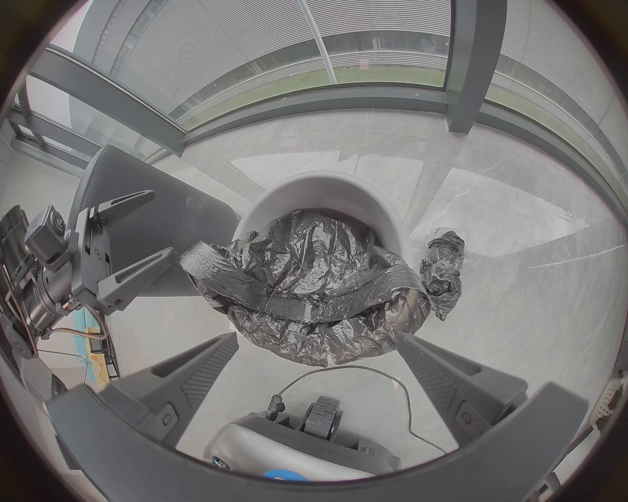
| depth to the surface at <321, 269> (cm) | 22.5 |
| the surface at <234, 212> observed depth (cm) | 49.8 |
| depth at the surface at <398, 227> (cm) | 16.0 |
